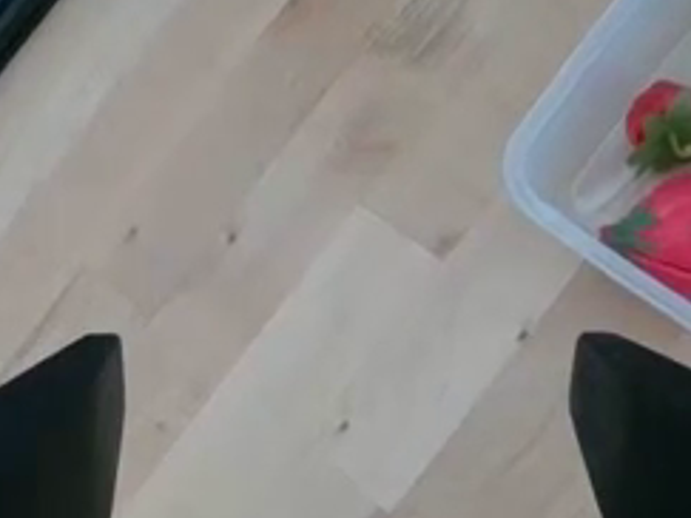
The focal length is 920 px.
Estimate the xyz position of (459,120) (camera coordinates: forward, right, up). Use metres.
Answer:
(0.417, 0.050, 0.062)

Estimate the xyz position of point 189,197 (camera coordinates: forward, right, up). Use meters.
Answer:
(0.438, -0.076, 0.030)

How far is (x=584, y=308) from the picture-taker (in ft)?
1.270

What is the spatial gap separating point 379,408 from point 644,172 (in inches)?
5.79

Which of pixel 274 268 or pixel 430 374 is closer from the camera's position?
pixel 430 374

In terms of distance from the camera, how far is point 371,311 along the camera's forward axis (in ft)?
1.334

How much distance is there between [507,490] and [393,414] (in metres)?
0.055

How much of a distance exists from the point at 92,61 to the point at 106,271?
0.372 ft

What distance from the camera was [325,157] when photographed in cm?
42.7

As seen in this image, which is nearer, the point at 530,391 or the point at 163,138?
the point at 530,391

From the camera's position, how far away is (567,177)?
39.2cm

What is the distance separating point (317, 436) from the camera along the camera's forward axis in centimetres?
40.0

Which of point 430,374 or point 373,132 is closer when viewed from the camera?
point 430,374

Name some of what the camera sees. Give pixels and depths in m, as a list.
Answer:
- strawberry (666, 126): 0.363 m

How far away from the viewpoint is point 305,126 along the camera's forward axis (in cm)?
43.2

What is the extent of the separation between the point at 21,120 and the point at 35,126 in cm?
1.0

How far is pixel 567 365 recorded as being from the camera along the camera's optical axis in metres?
0.384

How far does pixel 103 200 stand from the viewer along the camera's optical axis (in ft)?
1.468
